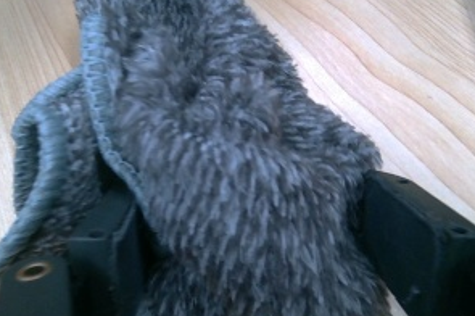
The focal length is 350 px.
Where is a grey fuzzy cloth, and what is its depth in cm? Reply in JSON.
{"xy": [181, 102], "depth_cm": 8.6}
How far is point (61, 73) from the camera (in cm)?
15.7
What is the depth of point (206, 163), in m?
0.07
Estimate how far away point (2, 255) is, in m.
0.09
